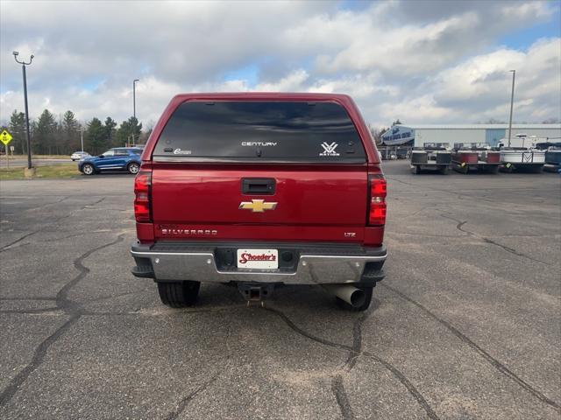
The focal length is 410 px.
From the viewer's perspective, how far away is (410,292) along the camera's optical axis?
4.70 metres

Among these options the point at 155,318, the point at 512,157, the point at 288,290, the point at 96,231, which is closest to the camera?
the point at 155,318

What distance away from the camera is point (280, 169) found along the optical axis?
3.21 metres

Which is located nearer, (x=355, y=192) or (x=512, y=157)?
(x=355, y=192)

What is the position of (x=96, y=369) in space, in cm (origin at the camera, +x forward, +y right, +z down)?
(302, -135, 118)

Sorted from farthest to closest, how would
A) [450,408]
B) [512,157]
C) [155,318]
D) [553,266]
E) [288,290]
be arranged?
1. [512,157]
2. [553,266]
3. [288,290]
4. [155,318]
5. [450,408]

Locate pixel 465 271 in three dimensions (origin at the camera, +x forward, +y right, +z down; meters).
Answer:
(5.59, 2.51, 0.84)

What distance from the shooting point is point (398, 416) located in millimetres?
2492

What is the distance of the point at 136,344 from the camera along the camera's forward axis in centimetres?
341

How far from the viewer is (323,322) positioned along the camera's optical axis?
387 centimetres

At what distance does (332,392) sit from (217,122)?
224 centimetres

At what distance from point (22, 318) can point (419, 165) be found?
25.0m

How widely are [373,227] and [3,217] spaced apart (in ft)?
32.6

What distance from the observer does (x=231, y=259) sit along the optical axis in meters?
3.25

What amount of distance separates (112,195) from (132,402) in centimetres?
1300

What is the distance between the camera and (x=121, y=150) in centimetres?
2639

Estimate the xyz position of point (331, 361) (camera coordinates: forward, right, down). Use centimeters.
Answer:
(314, 39, 116)

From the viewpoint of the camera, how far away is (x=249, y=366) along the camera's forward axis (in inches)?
121

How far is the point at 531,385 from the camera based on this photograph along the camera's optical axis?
2859 millimetres

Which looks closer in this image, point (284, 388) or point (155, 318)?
point (284, 388)

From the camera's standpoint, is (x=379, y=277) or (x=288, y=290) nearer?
(x=379, y=277)

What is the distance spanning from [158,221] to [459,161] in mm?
26431

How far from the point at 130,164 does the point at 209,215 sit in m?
24.8
